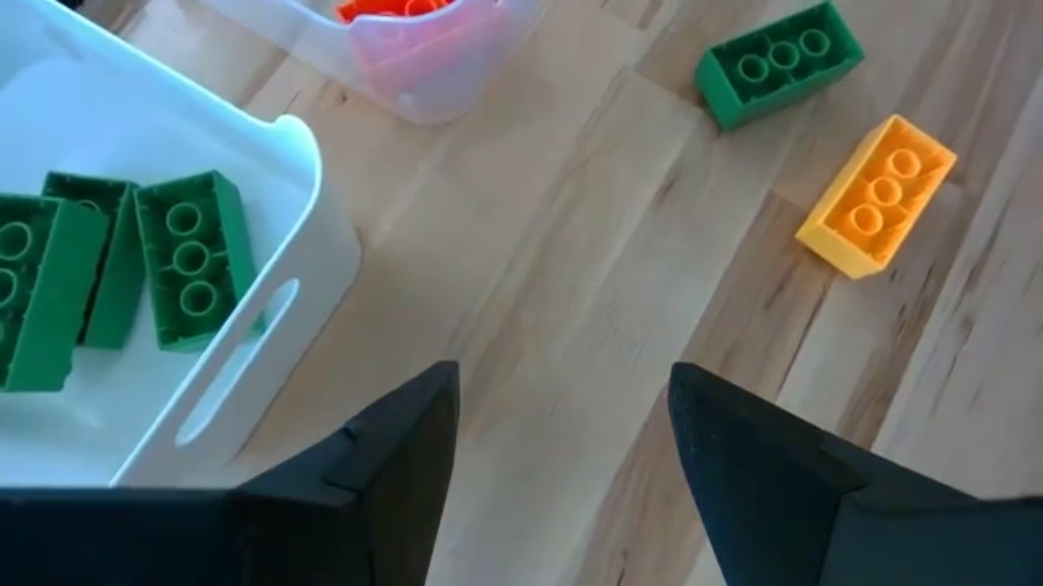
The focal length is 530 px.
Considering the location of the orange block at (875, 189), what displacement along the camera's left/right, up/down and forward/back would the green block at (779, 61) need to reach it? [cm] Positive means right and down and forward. [4, 6, -1]
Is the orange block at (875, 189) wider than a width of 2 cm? yes
